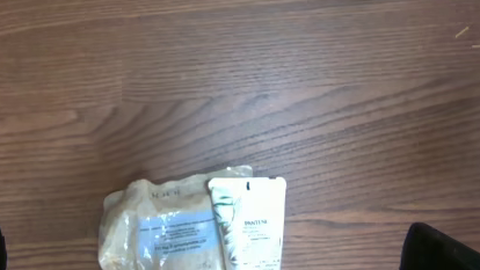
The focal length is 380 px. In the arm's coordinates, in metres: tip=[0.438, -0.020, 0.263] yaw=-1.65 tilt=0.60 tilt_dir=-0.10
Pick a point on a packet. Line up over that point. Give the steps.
Packet: at (161, 261)
Where the gripper would land: (191, 187)
Error right in the picture ≈ -0.025 m
Error up in the picture ≈ -0.062 m
Picture right, in the arm's axes = (cos(yaw), sin(yaw)) = (cos(-1.65), sin(-1.65)) = (-0.079, -0.997)
Picture up, in the arm's axes = (-sin(yaw), cos(yaw)) = (0.997, -0.079)
Move = error right × picture right + error up × picture up = -0.025 × (-0.079, -0.997) + (-0.062) × (0.997, -0.079) = (-0.060, 0.030) m
New position = tip + move = (0.438, -0.020) + (-0.060, 0.030) = (0.378, 0.010) m
Distance to move = √((-0.060)² + 0.030²) = 0.067 m
Lined up before moving (within 0.02 m)? 0.067 ≥ 0.02, so no
